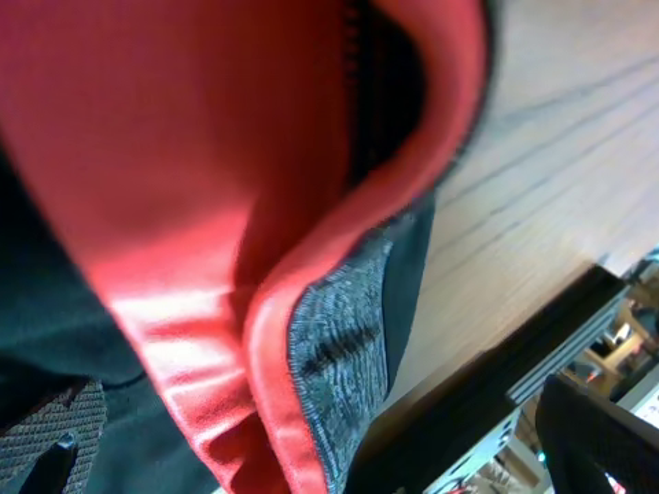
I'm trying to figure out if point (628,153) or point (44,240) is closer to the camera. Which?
point (44,240)
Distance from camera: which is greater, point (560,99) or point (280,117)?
point (560,99)
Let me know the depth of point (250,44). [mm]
71 mm
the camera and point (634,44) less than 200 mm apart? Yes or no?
yes
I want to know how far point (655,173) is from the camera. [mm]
234 mm
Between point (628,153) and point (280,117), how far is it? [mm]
182 mm
